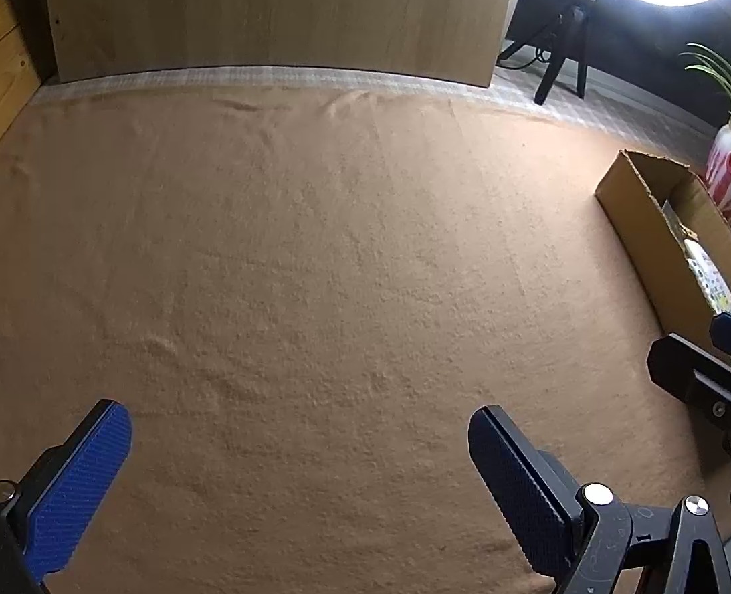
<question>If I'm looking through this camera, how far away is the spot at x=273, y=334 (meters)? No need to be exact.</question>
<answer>0.25</answer>
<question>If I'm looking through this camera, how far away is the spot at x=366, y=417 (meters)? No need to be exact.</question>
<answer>0.24</answer>
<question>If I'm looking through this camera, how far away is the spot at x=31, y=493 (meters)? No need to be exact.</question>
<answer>0.05</answer>
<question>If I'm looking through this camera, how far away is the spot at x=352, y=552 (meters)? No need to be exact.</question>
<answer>0.19</answer>
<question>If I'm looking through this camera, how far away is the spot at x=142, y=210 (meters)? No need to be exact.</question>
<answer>0.28</answer>
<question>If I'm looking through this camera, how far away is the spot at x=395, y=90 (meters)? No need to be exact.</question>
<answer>0.43</answer>
